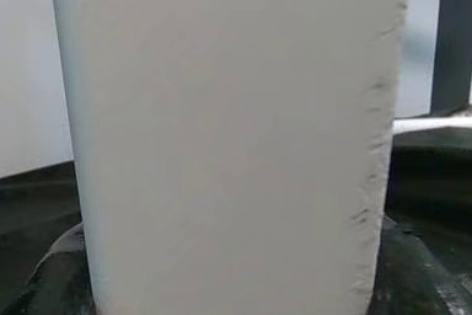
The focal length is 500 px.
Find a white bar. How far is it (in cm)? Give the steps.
Position in the image: (230, 14)
Endpoints: (79, 174), (385, 174)
Size in the image = 385 − 79 = 306 px
Actual size ≈ 3.8 cm
Distance from the camera = focal length × actual size / size in the image = 500 × 3.8 / 306 = 6.2 cm
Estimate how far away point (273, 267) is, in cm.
6.5
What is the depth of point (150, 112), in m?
0.06
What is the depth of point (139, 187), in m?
0.06
